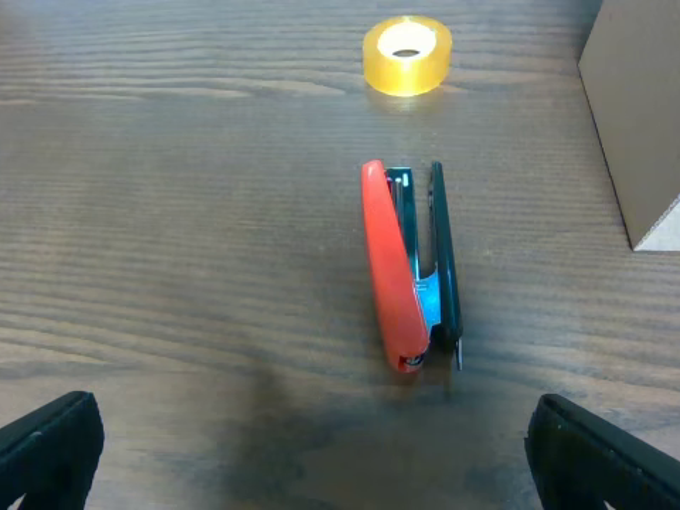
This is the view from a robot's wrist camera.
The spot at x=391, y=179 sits 0.22 metres from the camera.
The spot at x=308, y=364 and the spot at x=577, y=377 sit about 0.11 metres from each other.
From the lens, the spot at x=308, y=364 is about 0.20 metres away.
